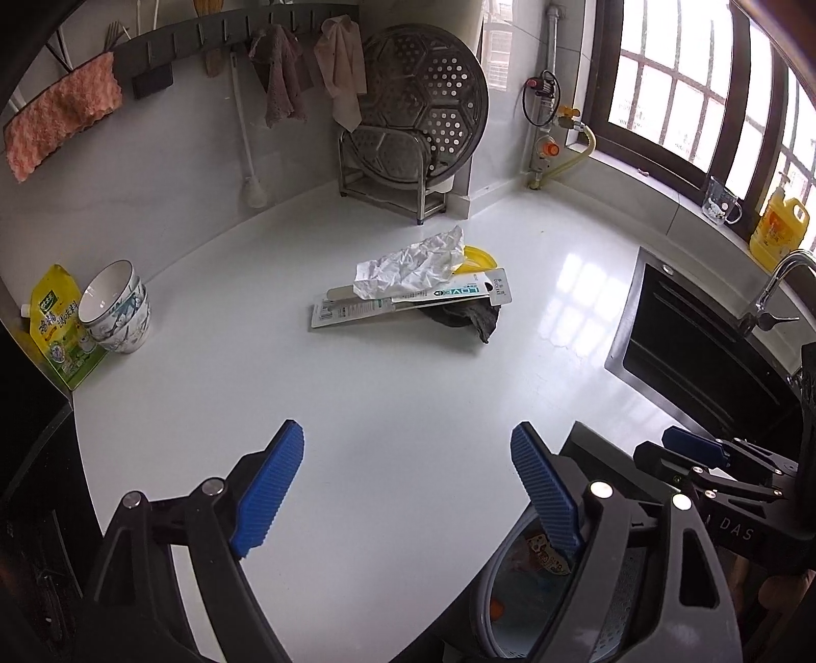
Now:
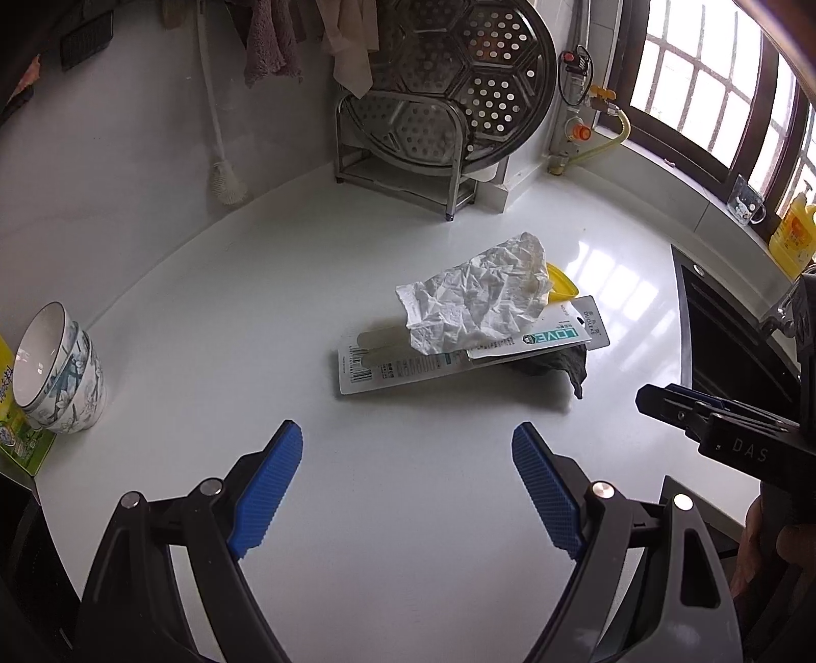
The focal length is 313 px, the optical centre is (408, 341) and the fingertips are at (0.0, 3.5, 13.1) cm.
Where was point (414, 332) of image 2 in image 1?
[356, 284]
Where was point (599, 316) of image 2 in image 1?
[506, 282]
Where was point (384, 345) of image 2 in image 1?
[344, 298]
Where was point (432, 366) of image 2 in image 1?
[370, 309]
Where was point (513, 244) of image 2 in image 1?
[445, 234]
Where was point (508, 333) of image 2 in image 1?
[422, 288]
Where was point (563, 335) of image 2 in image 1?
[466, 291]
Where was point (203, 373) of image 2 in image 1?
[223, 316]
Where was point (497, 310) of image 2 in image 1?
[418, 274]
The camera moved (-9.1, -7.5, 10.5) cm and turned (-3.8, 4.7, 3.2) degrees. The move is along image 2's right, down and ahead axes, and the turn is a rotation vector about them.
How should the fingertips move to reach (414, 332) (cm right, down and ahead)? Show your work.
In image 1: (356, 284)
Lens distortion: small
Without the rotation = (356, 284) rotated by (3.8, -4.7, -3.2) degrees = (324, 265)
Disparity in x = 324 - 414 = -90 px
Pixels from centre = 324 - 408 = -84 px
Depth = (focal length * move right - pixels from centre * move ahead) / disparity = (313 * (-9.1) - (-84) * 10.5) / (-90) = (-2848.3 - (-882)) / (-90) = -1966.3 / (-90) = 21.8 cm
Right of the camera = (x - centre x) * depth / focal length = (414 - 408) * 21.8 / 313 = 0.4 cm
Down from the camera = (y - centre y) * depth / focal length = (332 - 341) * 21.8 / 313 = -0.6 cm
From the fingertips = (right, down, depth) - fingertips = (0.4, -0.6, 21.8) - (0.0, 3.5, 13.1) = (0.4, -4.1, 8.7) cm
Between the fingers? no
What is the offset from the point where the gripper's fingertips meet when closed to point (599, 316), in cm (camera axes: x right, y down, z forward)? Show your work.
In image 1: (506, 282)
Lens distortion: too large to triangulate
Depth by eye ~ 24.5 cm
Right of the camera ~ 17.3 cm
Down from the camera ~ -2.3 cm
From the fingertips = (right, down, depth) - fingertips = (17.3, -2.3, 24.5) - (0.0, 3.5, 13.1) = (17.3, -5.8, 11.4) cm
Between the fingers? no
